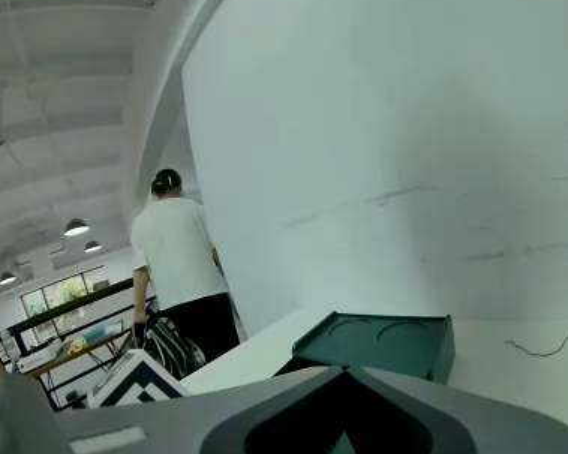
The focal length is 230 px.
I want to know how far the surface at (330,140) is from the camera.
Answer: 53.0 cm.
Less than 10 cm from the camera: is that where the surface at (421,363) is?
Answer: No.
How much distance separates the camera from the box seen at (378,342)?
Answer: 30.5 cm.
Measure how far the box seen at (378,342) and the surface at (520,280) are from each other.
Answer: 28.7 cm.
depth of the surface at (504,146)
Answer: 25.1 cm.
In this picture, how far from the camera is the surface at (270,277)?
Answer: 86.5 cm.
